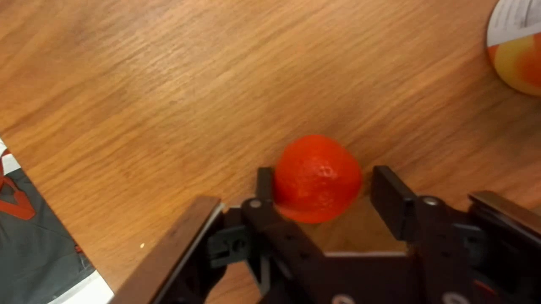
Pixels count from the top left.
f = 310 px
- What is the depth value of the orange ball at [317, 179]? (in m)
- approx. 0.150 m
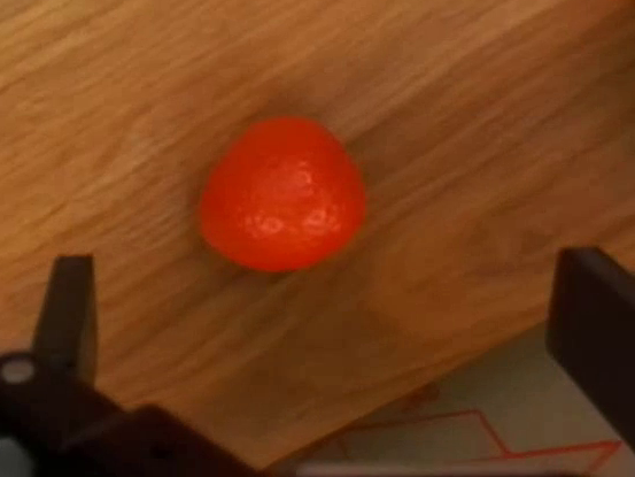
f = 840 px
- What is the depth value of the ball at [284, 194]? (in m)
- approx. 0.227 m
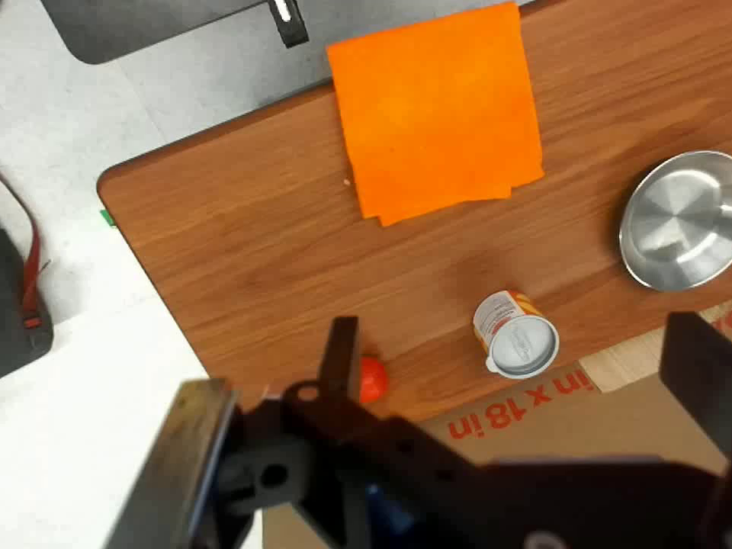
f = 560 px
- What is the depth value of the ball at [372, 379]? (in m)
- approx. 0.523 m
